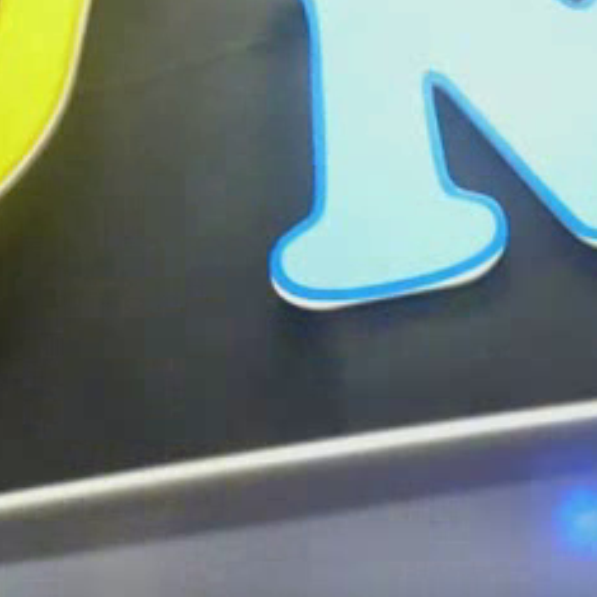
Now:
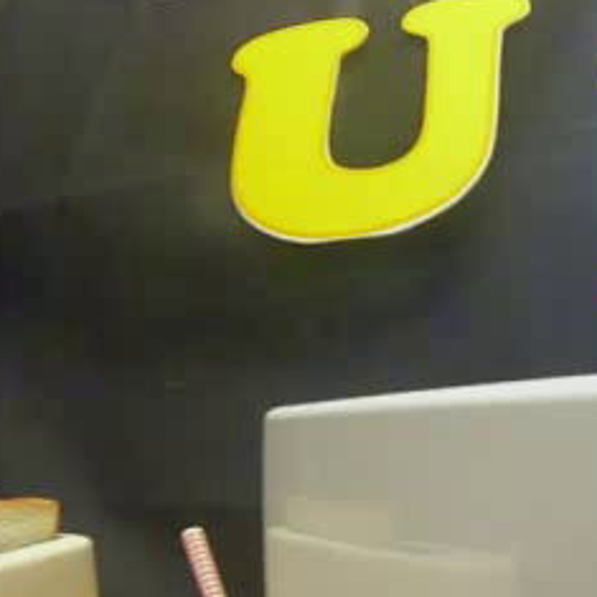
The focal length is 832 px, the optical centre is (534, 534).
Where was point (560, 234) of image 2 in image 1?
[179, 210]
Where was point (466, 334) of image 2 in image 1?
[37, 391]
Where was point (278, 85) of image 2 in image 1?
out of view
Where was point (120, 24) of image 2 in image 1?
out of view
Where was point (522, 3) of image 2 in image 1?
out of view
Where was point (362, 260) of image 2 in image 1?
out of view
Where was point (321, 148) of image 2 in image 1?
out of view
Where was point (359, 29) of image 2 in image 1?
out of view
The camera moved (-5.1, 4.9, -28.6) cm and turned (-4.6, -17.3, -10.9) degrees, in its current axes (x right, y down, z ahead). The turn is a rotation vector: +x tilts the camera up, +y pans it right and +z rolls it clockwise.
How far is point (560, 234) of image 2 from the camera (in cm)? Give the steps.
In image 1: (179, 210)
Lens distortion: too large to triangulate
Depth ≈ 65.7 cm
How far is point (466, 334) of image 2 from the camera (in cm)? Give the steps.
In image 1: (37, 391)
Lens distortion: too large to triangulate
Depth ≈ 68.4 cm
